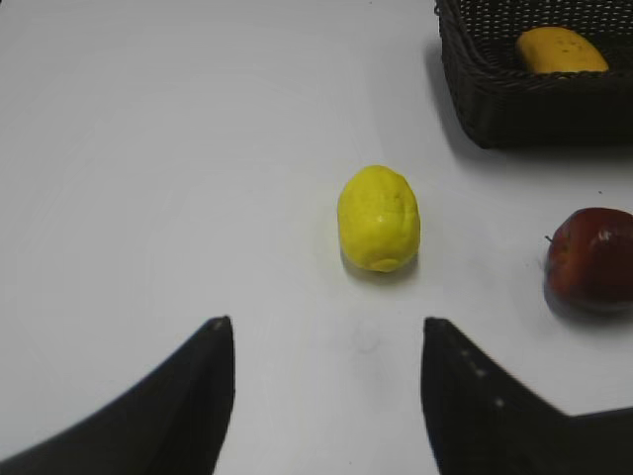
Input: How far ahead of the fingertips, along the gripper's axis, is the paler lumpy yellow fruit @ [379, 217]? Answer in cm. Roughly is fine.
Output: 17
Input: Where does the paler lumpy yellow fruit @ [379, 217] sit laterally compared with the fingertips? Answer in cm. Roughly is fine. Positive means right.
Output: 3
